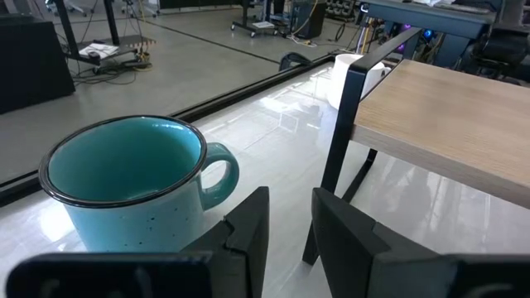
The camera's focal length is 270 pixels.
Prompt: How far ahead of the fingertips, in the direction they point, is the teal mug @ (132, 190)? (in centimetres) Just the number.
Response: 12.7

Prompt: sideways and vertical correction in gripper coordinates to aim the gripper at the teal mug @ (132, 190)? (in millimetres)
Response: left 138 / down 65

